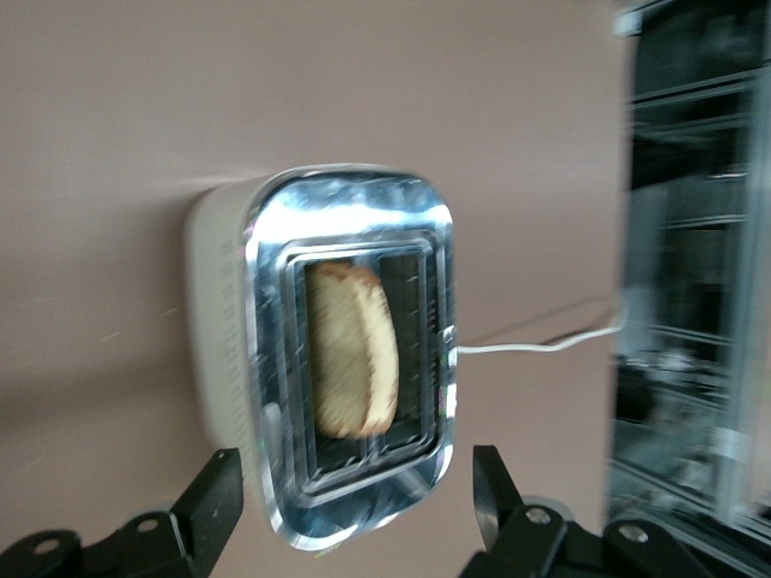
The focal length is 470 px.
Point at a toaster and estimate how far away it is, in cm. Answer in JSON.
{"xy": [223, 325], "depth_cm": 30.3}
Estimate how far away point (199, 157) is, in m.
0.40
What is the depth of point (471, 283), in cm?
59.2
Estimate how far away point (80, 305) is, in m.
0.36
